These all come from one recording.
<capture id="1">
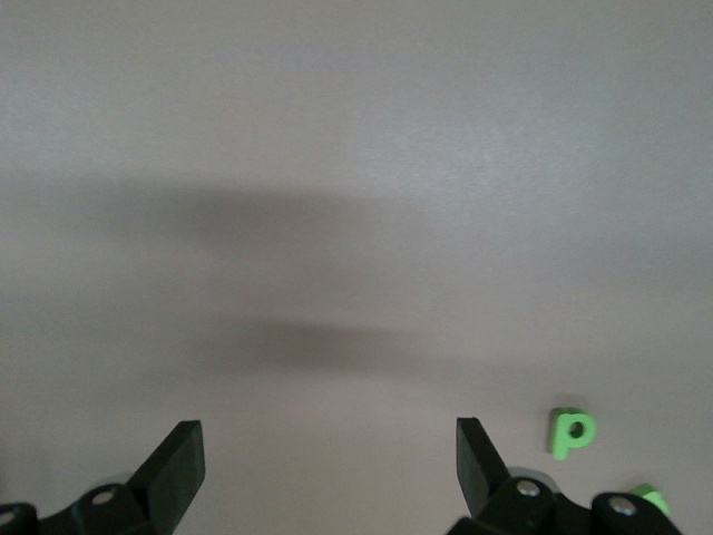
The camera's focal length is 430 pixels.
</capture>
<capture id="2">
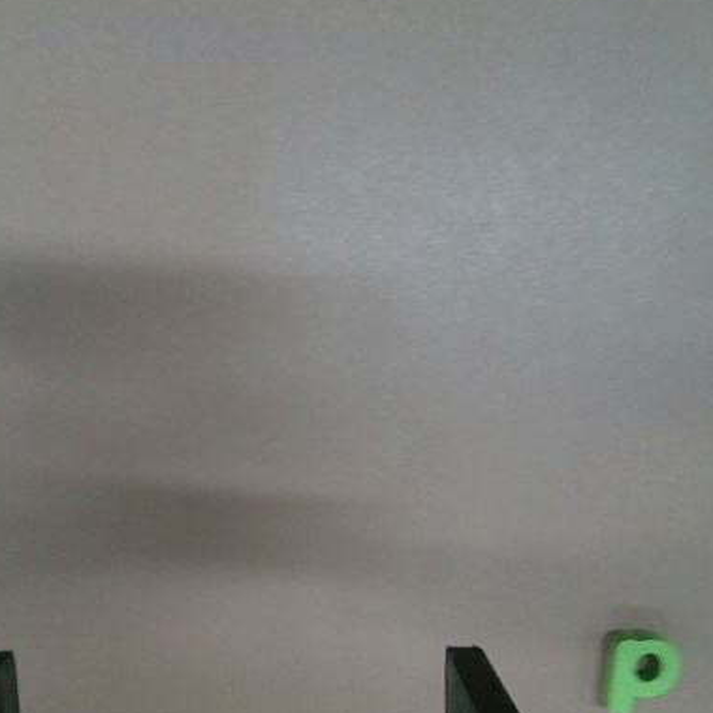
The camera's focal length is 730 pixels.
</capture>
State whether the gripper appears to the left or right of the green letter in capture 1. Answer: left
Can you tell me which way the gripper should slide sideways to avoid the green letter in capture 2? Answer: left
